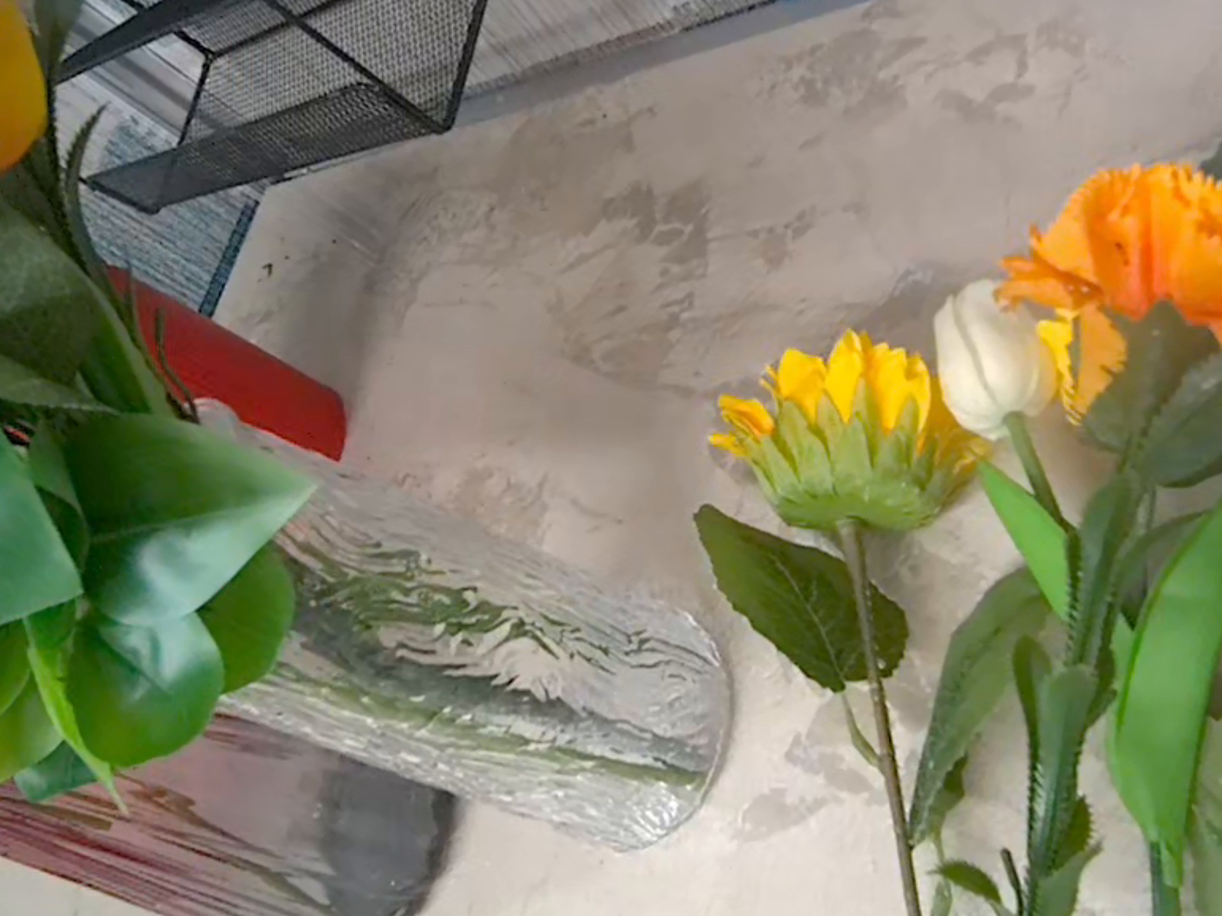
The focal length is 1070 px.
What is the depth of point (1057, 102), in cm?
40.1
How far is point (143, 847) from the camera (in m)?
0.365
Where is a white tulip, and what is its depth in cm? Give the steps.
Pixel: (996, 371)
Opposite edges: (955, 294), (1015, 414)
Span in the image = sqrt((1015 - 955)^2 + (414 - 294)^2) = 134 px
True span: about 3.8 cm
Depth = focal length * true span / span in the image = 1070 * 3.8 / 134 = 30.3 cm
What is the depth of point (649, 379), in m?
0.478
